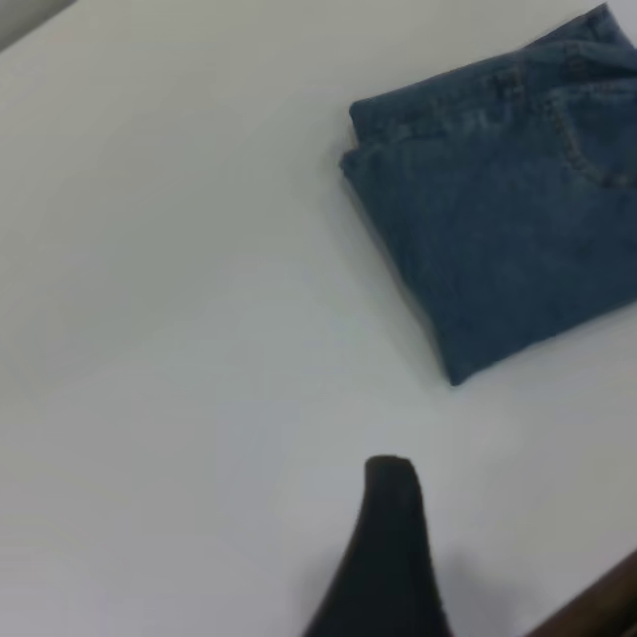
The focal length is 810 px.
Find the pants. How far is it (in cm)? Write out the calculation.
Position in the image: (527, 201)
Opposite edges: (508, 54), (617, 307)
Size in the image = √((617 - 508)² + (307 - 54)²) = 275 px
Physical size ≈ 18.4 cm
Distance from the camera = focal length × physical size / size in the image = 810 × 18.4 / 275 = 54.2 cm
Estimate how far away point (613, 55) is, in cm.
54.9
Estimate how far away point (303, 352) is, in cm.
55.0
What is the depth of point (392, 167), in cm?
53.0
